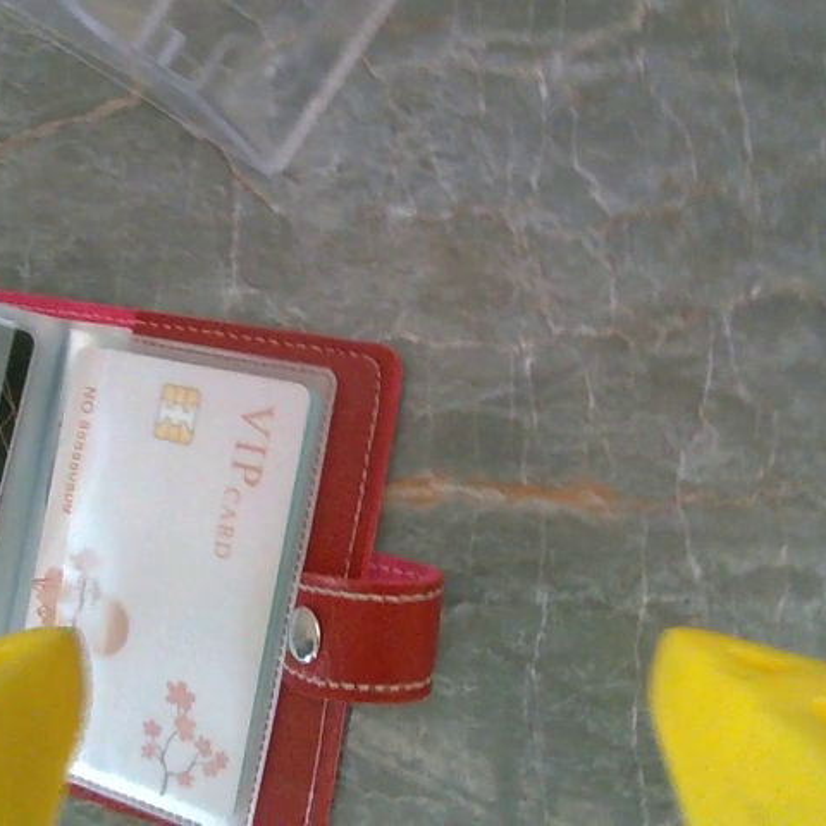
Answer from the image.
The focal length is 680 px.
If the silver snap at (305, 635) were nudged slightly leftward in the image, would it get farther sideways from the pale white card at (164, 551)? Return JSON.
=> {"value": "no"}
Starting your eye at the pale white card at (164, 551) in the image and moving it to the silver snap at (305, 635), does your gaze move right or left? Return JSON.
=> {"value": "right"}
